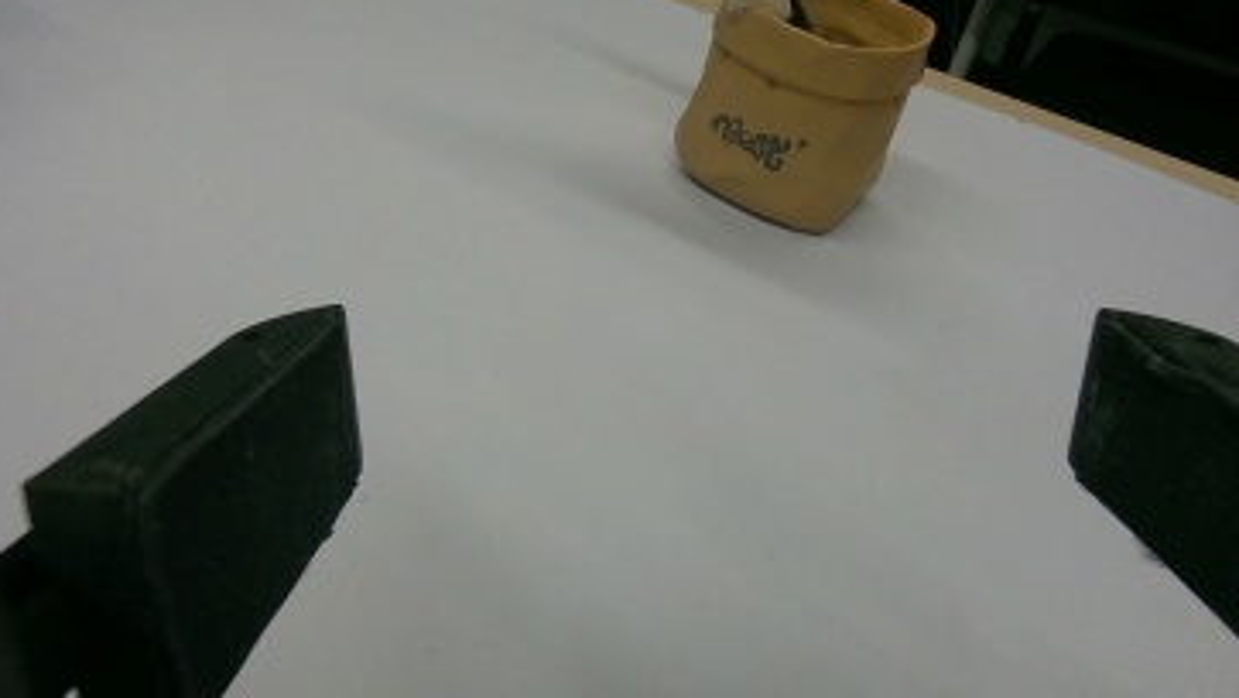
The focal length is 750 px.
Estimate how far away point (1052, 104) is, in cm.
100.9
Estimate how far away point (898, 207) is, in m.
0.32
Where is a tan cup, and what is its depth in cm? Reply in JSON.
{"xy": [788, 121], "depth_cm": 26.4}
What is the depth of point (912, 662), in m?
0.17
